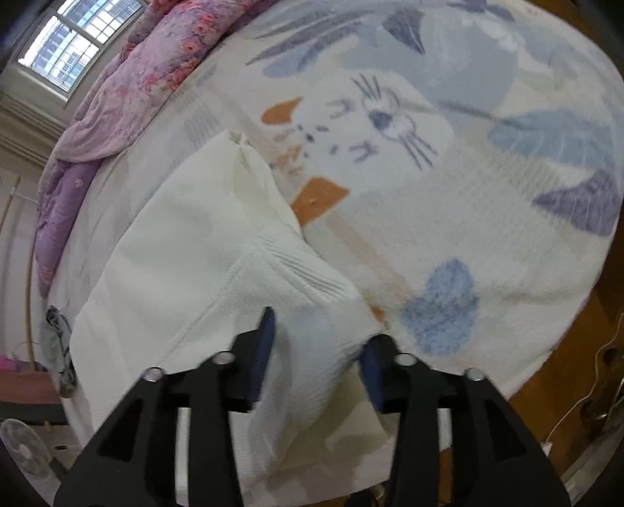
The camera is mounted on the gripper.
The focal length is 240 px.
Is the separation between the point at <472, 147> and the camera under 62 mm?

No

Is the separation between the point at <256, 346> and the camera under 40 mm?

No

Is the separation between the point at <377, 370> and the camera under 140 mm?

Yes

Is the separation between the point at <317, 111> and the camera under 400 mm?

Yes

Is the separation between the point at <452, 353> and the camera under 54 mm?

No

